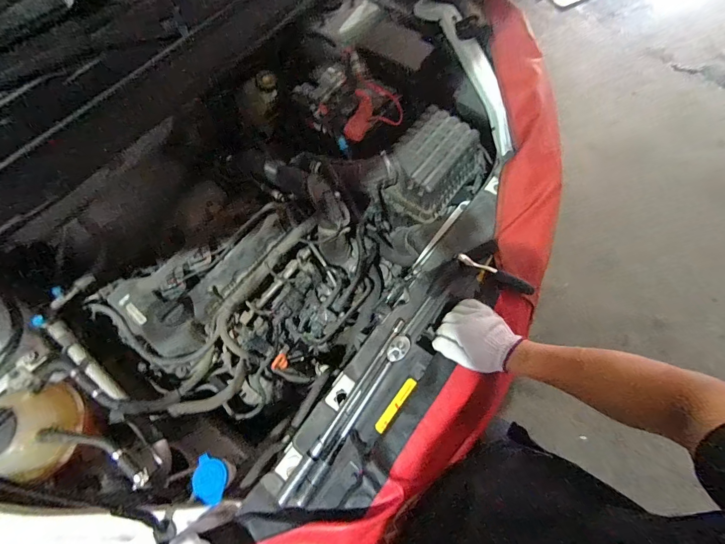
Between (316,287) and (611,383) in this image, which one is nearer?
(611,383)

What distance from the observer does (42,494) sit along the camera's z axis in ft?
1.782

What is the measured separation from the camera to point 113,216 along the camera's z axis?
0.860 m

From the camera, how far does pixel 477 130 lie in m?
0.874

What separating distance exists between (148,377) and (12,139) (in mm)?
553

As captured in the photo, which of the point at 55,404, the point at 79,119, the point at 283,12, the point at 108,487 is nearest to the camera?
the point at 108,487

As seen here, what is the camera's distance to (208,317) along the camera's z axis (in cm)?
77.7

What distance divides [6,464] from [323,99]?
91.9 cm

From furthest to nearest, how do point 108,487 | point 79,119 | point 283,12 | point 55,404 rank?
point 283,12
point 79,119
point 55,404
point 108,487

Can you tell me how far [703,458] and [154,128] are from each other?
1135 millimetres

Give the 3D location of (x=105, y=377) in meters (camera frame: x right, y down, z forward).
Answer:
(-0.504, 0.206, 0.674)

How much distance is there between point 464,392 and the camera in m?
0.582

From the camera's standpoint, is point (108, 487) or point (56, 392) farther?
point (56, 392)

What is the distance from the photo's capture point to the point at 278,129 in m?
0.948

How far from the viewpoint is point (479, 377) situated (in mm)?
588

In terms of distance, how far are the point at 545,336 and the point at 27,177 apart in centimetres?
193.0

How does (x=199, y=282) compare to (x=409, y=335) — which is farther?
(x=199, y=282)

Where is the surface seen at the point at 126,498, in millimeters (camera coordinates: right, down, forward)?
(-373, 356, 543)

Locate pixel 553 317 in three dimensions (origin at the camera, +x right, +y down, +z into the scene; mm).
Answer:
(910, 215, 1642)

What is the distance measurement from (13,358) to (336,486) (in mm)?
652

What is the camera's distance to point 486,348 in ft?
1.863

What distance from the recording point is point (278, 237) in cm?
83.9

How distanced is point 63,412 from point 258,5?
38.83 inches
